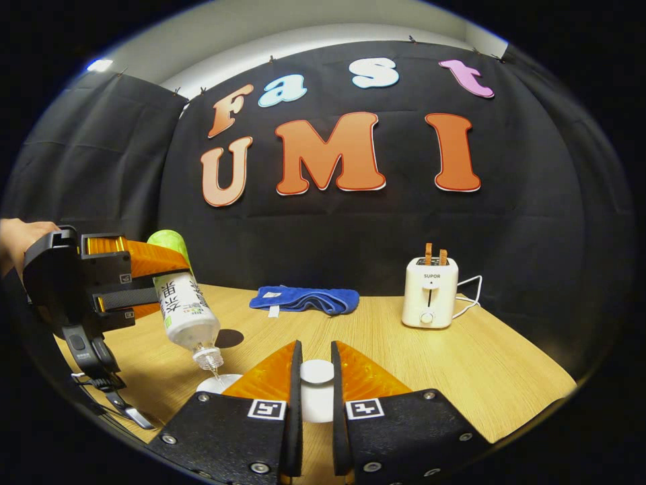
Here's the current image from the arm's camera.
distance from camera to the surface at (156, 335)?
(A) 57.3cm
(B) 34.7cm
B
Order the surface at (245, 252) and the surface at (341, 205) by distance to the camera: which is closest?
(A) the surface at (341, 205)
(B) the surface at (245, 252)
A
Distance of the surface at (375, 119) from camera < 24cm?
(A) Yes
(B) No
B
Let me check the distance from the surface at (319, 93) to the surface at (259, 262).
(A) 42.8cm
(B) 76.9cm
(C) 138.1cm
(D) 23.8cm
B
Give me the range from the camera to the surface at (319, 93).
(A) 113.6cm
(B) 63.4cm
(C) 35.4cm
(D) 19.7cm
B
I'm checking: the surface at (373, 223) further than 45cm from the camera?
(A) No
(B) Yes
B
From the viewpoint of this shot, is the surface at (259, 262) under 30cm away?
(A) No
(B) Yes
A
